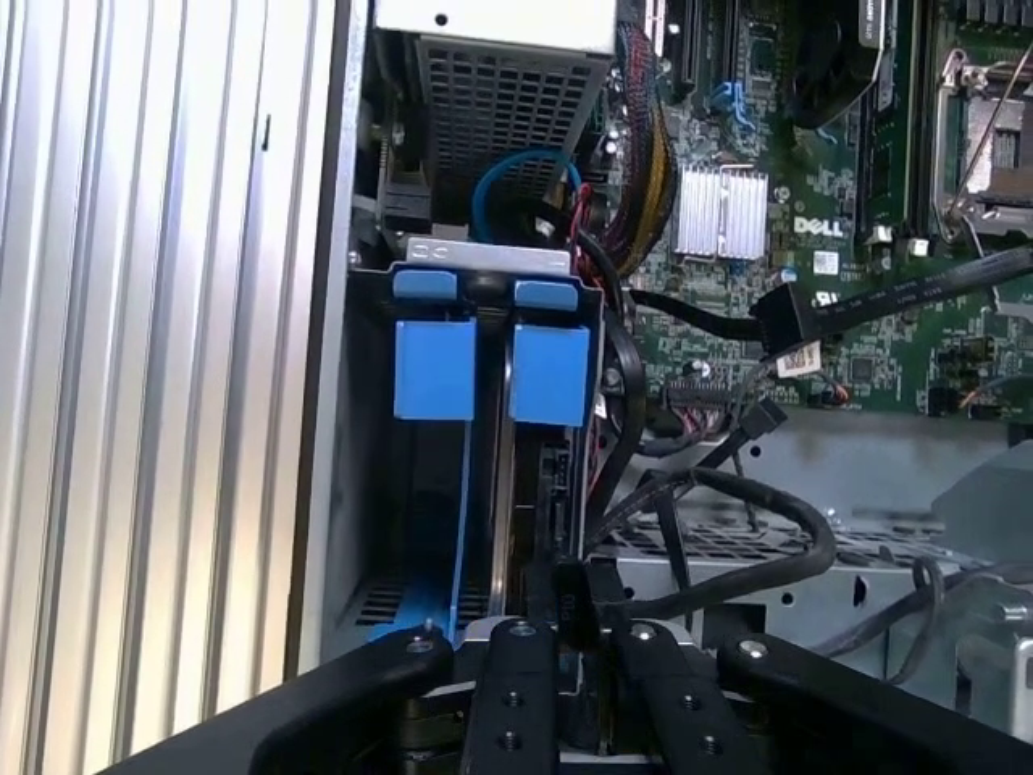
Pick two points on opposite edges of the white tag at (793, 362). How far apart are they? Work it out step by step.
True size ≈ 2.1 cm
Edge pixels: (776, 368), (820, 355)
Size in the image = sqrt((820 - 776)^2 + (368 - 355)^2) = 46 px
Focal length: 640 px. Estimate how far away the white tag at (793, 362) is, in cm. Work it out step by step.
Distance = focal length * true size / size in the image = 640 * 2.1 / 46 = 29.2 cm
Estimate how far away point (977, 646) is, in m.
0.194
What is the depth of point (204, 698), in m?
0.308
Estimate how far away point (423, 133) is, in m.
0.201
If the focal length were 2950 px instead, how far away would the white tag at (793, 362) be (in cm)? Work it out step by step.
Distance = focal length * true size / size in the image = 2950 * 2.1 / 46 = 134.7 cm
